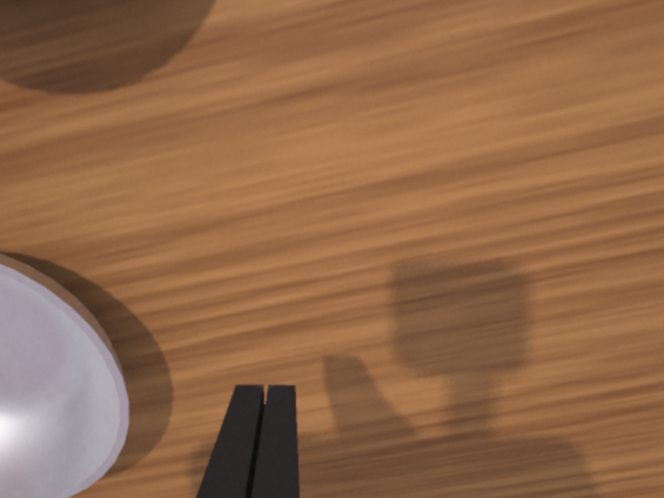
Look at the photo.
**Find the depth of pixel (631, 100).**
About 6.6 inches from the camera.

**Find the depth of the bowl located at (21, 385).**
About 8.1 inches from the camera.

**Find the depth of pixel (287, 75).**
About 6.4 inches from the camera.

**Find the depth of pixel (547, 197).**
About 7.1 inches from the camera.

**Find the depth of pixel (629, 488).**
About 9.5 inches from the camera.

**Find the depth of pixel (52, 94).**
About 6.4 inches from the camera.

